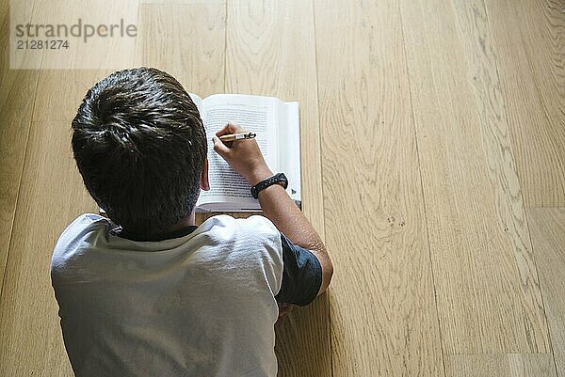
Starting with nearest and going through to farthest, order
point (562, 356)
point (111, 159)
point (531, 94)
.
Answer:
point (111, 159) → point (562, 356) → point (531, 94)

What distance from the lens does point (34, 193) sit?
1193mm

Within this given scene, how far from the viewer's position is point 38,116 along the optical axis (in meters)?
1.27

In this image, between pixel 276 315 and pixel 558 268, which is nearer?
pixel 276 315

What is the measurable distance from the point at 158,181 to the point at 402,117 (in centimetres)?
67

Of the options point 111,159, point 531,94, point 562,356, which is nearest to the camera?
point 111,159

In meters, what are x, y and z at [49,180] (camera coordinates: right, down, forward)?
(-0.44, -0.02, 1.21)

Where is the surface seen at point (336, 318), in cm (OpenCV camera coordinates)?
(9, 22, 109)

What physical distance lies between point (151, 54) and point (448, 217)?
685 mm

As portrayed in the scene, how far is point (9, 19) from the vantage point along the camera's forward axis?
1380 mm

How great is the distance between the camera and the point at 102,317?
747 mm

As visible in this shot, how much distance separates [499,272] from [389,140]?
0.32 metres

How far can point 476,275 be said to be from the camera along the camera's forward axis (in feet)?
3.72

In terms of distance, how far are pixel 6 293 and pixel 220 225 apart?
0.52 m

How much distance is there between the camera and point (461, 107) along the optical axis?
1.29 metres

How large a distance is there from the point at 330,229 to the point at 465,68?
1.53 ft

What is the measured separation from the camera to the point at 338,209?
1.18 m

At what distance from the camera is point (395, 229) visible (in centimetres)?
117

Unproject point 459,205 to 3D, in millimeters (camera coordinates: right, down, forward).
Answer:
(330, 32, 1191)

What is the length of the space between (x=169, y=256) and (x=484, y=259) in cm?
63

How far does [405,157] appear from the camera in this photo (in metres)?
1.23

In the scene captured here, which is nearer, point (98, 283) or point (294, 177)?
point (98, 283)

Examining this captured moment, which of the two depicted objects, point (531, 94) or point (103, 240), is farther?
point (531, 94)
